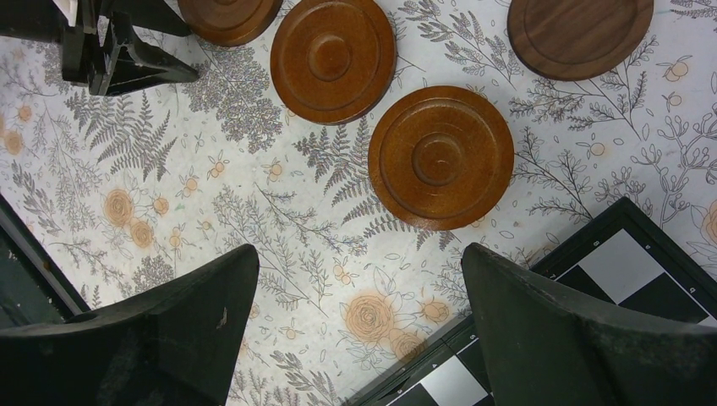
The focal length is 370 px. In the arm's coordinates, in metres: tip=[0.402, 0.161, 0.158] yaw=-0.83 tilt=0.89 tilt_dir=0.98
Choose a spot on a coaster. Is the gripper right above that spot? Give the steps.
Coaster: at (441, 141)
Spot straight below the gripper: (414, 227)
Error right in the image ≈ 0.022 m
Error up in the image ≈ 0.065 m
Image right, in the arm's axes = (cos(yaw), sin(yaw)) = (cos(-0.83), sin(-0.83)) = (0.675, -0.738)
Image up, in the arm's axes = (-sin(yaw), cos(yaw)) = (0.738, 0.675)
Move = error right · image right + error up · image up = 0.022 · (0.675, -0.738) + 0.065 · (0.738, 0.675) = (0.063, 0.028) m
Goal = tip + move = (0.402, 0.161) + (0.063, 0.028) = (0.465, 0.189) m
Distance to move = √(0.063² + 0.028²) = 0.069 m
Lined up (within 0.02 m)? 0.069 ≥ 0.02, so no
